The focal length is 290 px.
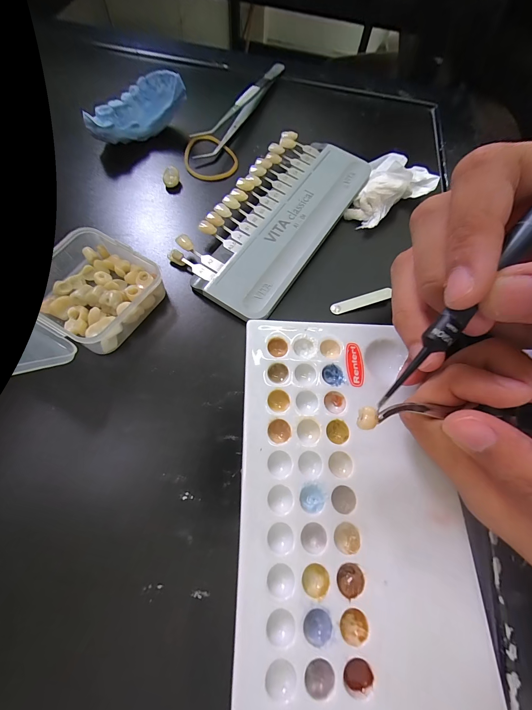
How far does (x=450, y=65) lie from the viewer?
0.350 meters

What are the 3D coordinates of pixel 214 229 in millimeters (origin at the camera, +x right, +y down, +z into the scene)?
(-31, -76, 171)

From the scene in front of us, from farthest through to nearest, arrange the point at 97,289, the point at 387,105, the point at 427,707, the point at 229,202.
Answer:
the point at 387,105
the point at 229,202
the point at 97,289
the point at 427,707

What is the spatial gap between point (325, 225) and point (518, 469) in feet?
0.502

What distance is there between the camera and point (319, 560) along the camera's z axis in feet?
0.361

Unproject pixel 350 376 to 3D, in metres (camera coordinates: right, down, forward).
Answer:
(0.042, 0.010, 0.141)

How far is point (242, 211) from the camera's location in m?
0.182

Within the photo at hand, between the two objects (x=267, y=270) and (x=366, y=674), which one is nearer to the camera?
(x=366, y=674)

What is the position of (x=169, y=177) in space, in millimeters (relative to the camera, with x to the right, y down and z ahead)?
(-65, -119, 192)

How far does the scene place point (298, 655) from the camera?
0.099m

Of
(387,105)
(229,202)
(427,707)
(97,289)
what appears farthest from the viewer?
(387,105)

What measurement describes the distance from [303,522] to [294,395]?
0.052 m

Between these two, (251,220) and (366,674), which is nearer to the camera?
(366,674)

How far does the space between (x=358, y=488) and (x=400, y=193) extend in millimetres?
180

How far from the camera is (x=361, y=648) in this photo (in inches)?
3.98

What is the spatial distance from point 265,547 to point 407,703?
0.066 metres

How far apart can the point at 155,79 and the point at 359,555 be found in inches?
11.86

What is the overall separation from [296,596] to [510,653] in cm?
8.7

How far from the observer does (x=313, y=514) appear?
0.384 feet

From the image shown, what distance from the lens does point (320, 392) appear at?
13.7 cm

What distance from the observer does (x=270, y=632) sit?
0.333 feet

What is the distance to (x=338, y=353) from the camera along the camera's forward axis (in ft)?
0.479

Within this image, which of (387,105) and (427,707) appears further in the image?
(387,105)
